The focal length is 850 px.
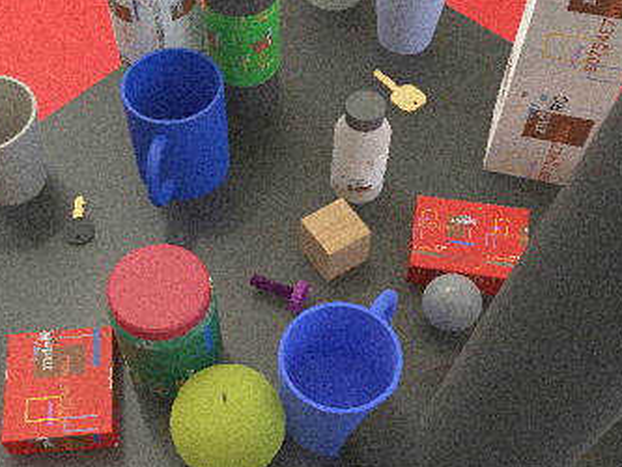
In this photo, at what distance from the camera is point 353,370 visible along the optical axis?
0.621 meters

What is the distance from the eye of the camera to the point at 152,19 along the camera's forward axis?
671 mm

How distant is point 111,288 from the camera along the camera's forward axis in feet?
1.773

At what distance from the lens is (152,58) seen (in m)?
0.674

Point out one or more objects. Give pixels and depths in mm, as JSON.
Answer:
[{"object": "box", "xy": [62, 391], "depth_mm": 580}, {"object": "block", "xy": [335, 240], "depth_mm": 643}, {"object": "jar", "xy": [165, 316], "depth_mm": 530}]

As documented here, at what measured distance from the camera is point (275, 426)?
1.779 ft

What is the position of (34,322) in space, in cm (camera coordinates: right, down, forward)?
(-21.2, 6.8, 63.9)

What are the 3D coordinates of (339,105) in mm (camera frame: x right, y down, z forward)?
(24, -113, 771)

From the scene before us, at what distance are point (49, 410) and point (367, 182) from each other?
11.84 inches

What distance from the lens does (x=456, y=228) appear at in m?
0.666

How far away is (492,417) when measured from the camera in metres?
0.328

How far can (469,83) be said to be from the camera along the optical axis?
0.789 meters
